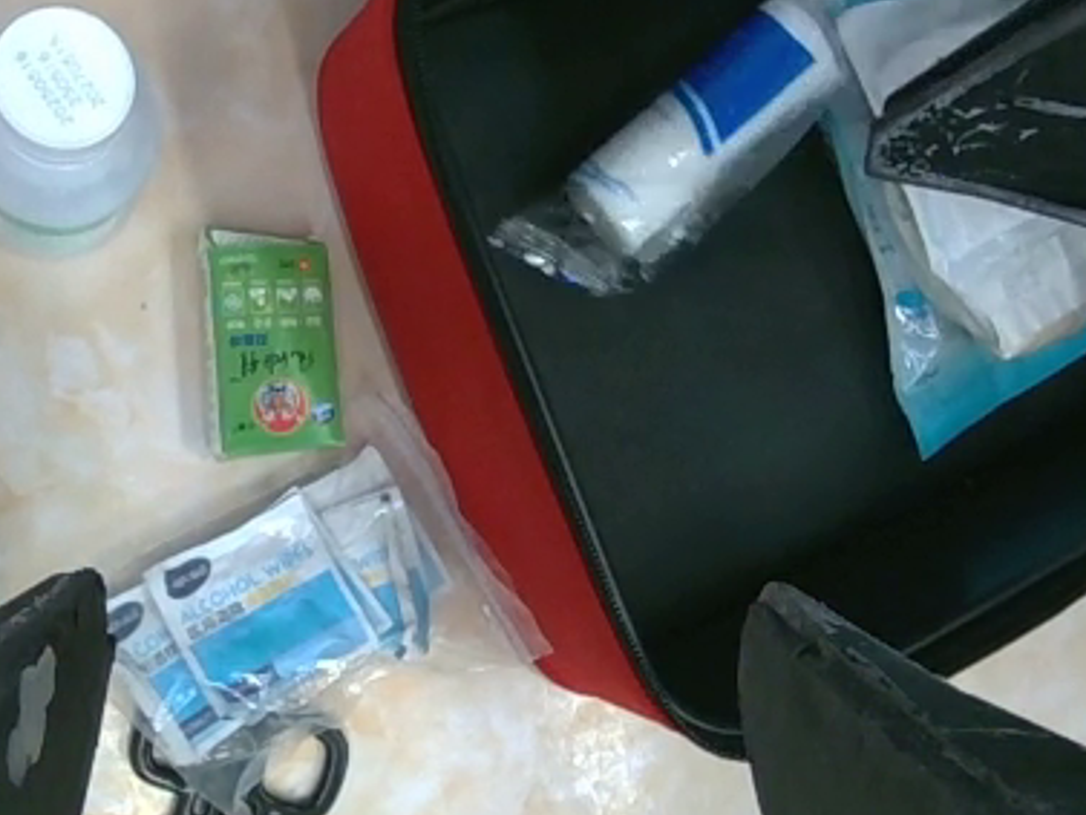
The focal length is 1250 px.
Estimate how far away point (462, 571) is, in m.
0.37
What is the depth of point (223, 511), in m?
0.36
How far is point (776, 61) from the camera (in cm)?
35.2
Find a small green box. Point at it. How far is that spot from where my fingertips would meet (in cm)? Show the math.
Where the fingertips would meet: pixel (412, 617), depth ≈ 14.9 cm
Small green box: pixel (269, 275), depth ≈ 34.1 cm
Ahead = object depth - fingertip depth = 34.1 - 14.9 = 19.2 cm
Right of the fingertips ≈ -3.9 cm
Down from the fingertips ≈ -6.9 cm
Total distance = √(ahead² + right² + down²) = √(19.2² + (-3.9)² + (-6.9)²) = 20.8 cm
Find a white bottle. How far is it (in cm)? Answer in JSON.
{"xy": [56, 139], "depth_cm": 24.8}
